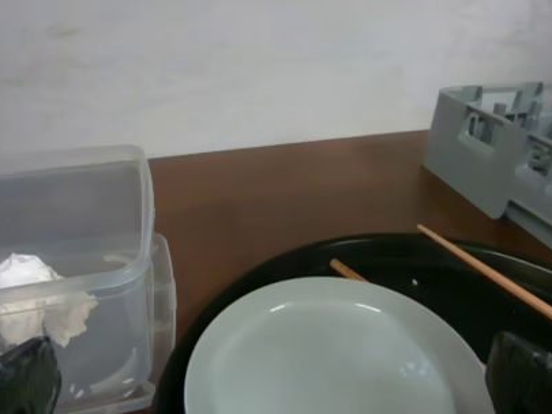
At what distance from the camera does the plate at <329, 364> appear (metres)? About 0.305 m from the camera.
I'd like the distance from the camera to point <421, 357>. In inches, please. Close to 12.2 in.
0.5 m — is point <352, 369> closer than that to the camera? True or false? True.
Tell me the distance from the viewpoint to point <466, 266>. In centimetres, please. Its depth is about 39.3 cm.
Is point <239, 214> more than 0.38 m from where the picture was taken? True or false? True.
